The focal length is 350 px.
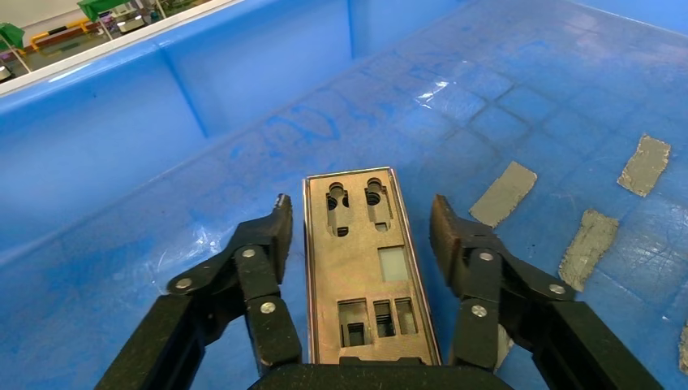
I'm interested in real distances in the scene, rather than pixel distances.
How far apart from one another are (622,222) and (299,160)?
0.180 metres

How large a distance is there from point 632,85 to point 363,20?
7.65 inches

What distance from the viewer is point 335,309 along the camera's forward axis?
14.6 centimetres

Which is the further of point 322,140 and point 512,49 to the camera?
point 512,49

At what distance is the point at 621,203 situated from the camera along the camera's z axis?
0.608ft

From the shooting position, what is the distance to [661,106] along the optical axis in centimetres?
22.7

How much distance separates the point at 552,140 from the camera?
0.712 feet

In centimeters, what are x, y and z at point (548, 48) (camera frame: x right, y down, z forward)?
(16.2, -11.9, 27.7)

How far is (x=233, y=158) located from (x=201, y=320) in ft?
0.466

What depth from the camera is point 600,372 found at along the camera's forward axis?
7.7 centimetres

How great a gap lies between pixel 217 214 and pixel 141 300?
5.7cm

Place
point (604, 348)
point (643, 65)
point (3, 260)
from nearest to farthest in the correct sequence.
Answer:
point (604, 348), point (3, 260), point (643, 65)

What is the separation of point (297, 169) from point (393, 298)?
106 mm

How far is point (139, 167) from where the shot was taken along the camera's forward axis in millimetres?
213

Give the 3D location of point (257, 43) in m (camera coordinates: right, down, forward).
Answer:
(-0.054, -0.097, 0.218)

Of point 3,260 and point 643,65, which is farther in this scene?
point 643,65

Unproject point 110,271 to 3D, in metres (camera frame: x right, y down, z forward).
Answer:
(-0.124, 0.038, 0.185)

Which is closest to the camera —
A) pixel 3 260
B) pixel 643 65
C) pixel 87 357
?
pixel 87 357

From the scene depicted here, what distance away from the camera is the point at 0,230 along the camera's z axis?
18.5 cm

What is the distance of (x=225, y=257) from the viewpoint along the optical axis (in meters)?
0.119

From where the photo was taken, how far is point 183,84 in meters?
0.203

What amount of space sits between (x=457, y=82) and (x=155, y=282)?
9.27 inches

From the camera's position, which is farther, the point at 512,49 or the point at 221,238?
the point at 512,49
